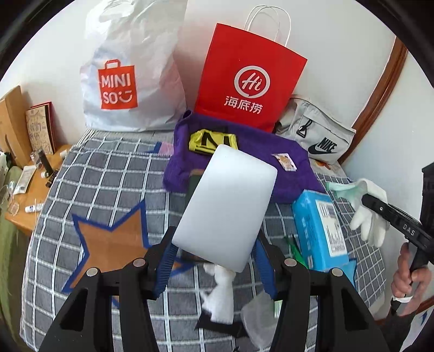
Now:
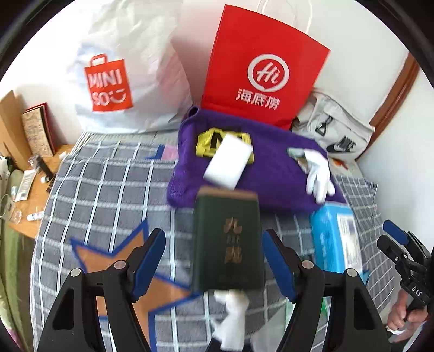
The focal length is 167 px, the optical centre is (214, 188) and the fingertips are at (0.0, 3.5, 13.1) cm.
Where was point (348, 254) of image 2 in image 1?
[330, 235]
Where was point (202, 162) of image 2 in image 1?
[194, 155]
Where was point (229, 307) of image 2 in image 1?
[217, 279]
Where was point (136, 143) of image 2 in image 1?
[137, 139]
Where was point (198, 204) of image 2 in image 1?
[190, 189]
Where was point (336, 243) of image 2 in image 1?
[316, 223]
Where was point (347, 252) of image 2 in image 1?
[328, 232]
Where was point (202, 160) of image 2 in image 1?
[194, 153]
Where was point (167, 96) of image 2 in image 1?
[166, 99]
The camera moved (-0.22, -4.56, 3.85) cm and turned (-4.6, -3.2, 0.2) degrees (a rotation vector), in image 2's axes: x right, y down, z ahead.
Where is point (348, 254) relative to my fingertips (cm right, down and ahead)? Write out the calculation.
Match in image 1: (330, 235)
Lens distortion: too large to triangulate
Estimated depth ≈ 19.2 cm
Right of the camera ≈ 22.2 cm
Down from the camera ≈ 11.0 cm
From the fingertips = (right, down, depth) − fingertips = (22.2, 11.0, 19.2) − (0.0, 3.5, 13.1) = (22.2, 7.5, 6.1) cm
Is that point where the fingertips would close? no
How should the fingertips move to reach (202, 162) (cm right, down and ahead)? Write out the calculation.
Match in image 1: (194, 155)
Lens distortion: small
Corrected for the turn = (194, 155) rotated by (4.6, 3.2, -0.2) degrees = (203, 141)
Disparity in y = 141 − 162 = -21 px
Pixels from centre = 141 − 188 = -47 px
Depth = (focal length × move down − pixels from centre × move ahead) / disparity = (167 × (-4.56) − (-47) × 3.85) / (-21) = (-761.52 − (-180.95)) / (-21) = -580.57 / (-21) = 27.6 cm
Right of the camera = (x − centre x) × depth / focal length = (202 − 214) × 27.6 / 167 = -2.0 cm
Down from the camera = (y − centre y) × depth / focal length = (162 − 188) × 27.6 / 167 = -4.3 cm
From the fingertips = (right, down, depth) − fingertips = (-2.0, -4.3, 27.6) − (0.0, 3.5, 13.1) = (-2.0, -7.8, 14.5) cm
Is that point where the fingertips would close? no
